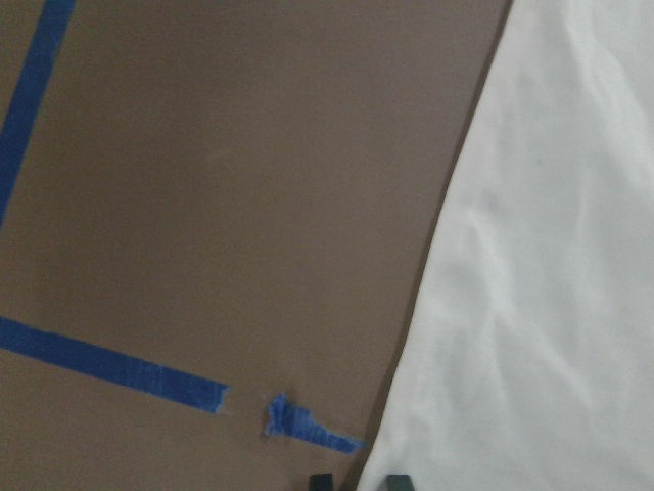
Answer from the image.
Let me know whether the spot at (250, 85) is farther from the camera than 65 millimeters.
Yes.
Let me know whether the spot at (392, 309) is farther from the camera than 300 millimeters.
No.
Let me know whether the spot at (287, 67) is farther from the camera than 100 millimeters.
Yes.
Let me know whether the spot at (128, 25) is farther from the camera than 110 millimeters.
Yes.
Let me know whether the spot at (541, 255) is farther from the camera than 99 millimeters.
Yes.
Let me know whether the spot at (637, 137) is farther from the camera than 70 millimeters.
Yes.
